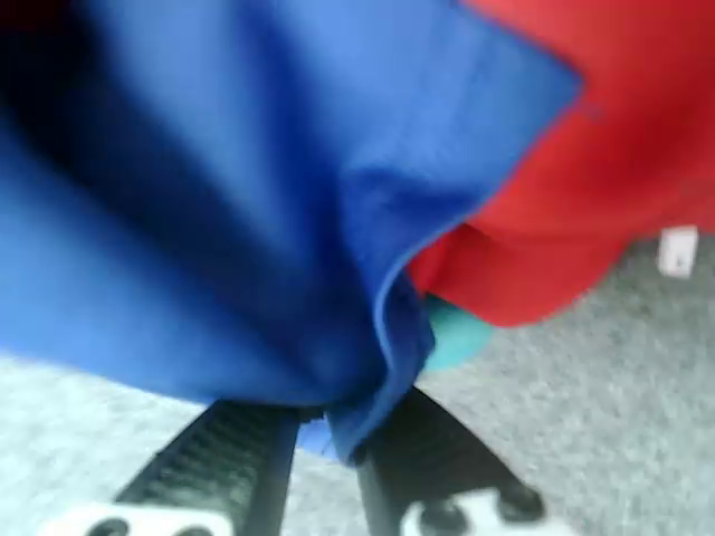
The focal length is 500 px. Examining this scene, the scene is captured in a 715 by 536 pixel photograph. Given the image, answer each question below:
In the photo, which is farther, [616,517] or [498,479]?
[616,517]

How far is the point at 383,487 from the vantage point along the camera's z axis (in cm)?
8.4

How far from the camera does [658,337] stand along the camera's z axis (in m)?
0.155

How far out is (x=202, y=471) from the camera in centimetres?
8.6

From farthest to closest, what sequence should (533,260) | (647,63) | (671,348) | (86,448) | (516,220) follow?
(86,448), (671,348), (533,260), (516,220), (647,63)

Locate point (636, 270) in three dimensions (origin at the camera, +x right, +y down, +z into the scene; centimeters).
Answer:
(8.5, 0.1, 15.3)

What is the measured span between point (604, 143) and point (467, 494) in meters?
0.062

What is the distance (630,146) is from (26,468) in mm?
293

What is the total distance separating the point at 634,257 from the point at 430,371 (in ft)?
0.245

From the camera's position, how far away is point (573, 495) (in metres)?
0.172

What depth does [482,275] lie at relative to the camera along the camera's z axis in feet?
0.433

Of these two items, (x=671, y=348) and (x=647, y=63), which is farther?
(x=671, y=348)

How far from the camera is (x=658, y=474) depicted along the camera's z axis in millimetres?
162

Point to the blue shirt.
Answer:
(225, 201)

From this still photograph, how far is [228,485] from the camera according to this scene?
83mm

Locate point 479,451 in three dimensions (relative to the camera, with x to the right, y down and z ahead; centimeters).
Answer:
(2.2, 3.3, 9.0)

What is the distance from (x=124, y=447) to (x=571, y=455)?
18.7 cm

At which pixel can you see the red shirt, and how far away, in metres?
(592, 168), 0.089 metres

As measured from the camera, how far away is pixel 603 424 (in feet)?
0.541
